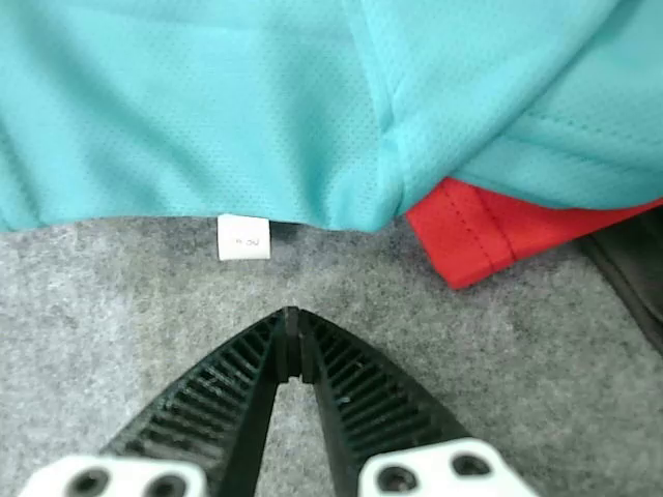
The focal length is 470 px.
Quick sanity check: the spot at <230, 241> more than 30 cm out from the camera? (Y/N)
N
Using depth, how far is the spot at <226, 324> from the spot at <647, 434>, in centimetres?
approx 11.4 cm
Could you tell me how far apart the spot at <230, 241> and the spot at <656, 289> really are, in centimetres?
About 10.9 cm apart.
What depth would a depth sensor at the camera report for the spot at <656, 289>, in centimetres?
11.4 cm or so.
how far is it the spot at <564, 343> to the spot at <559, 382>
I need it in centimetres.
Close to 1.0 cm.
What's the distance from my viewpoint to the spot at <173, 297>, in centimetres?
The depth is 14.2 cm.
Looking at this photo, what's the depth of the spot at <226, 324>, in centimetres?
Maybe 13.9 cm.
